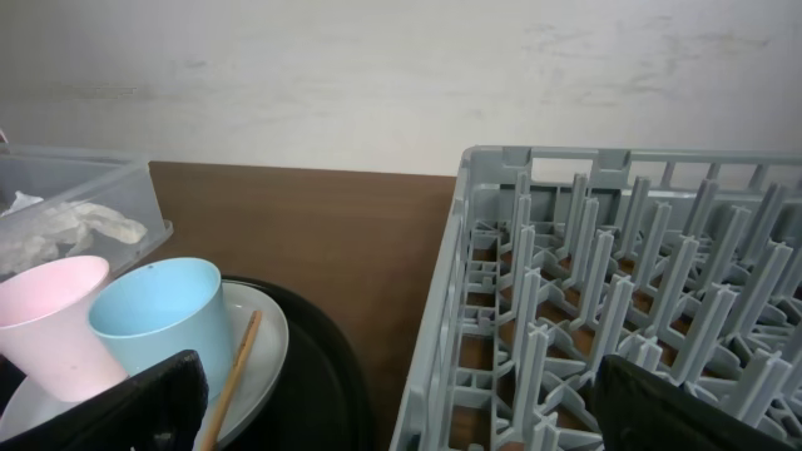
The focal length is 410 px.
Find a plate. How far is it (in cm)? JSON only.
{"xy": [31, 407], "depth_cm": 27.2}
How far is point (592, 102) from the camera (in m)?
0.527
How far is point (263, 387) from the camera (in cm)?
28.8
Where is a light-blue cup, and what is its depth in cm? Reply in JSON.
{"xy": [157, 312], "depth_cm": 27.9}
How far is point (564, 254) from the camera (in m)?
0.408
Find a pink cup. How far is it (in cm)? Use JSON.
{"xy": [52, 345], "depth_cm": 24.9}
